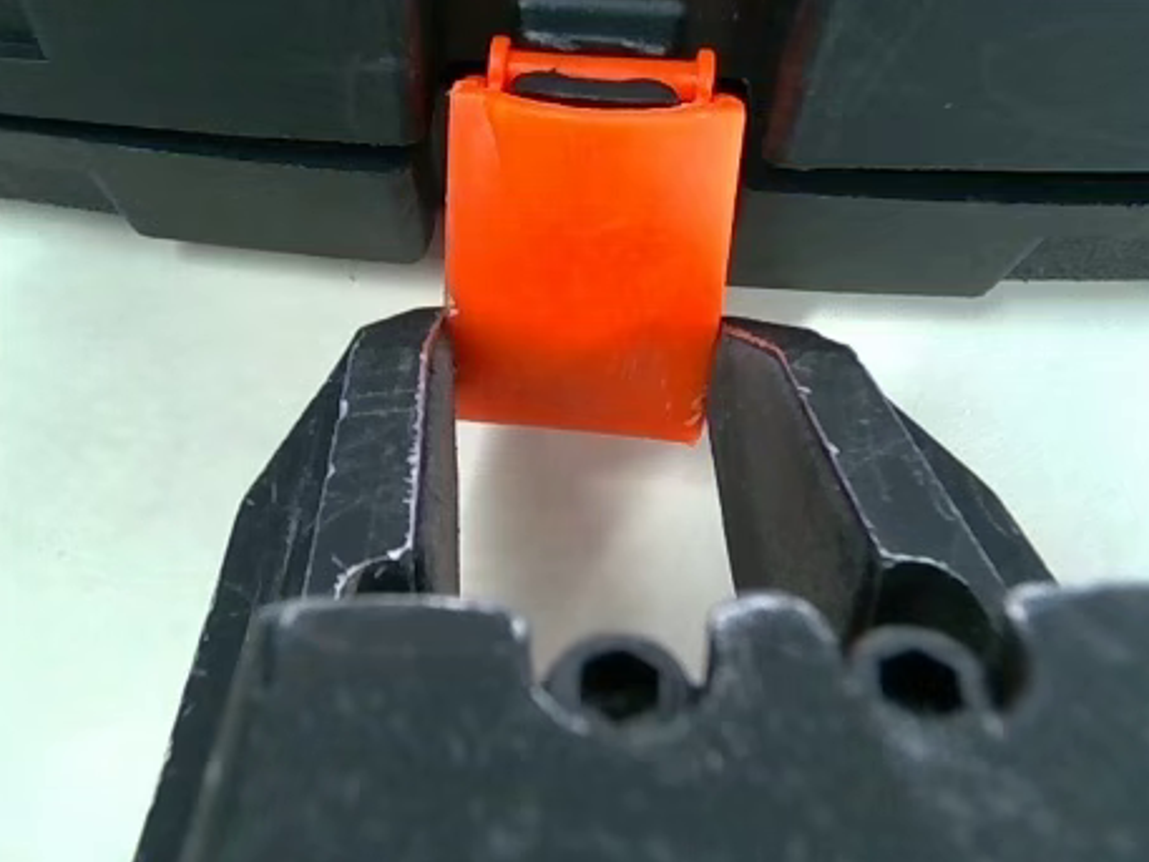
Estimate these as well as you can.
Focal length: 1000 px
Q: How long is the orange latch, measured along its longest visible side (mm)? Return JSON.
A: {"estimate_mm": 37}
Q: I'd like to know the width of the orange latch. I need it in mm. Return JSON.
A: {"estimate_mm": 26}
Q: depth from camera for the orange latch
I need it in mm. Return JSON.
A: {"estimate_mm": 91}
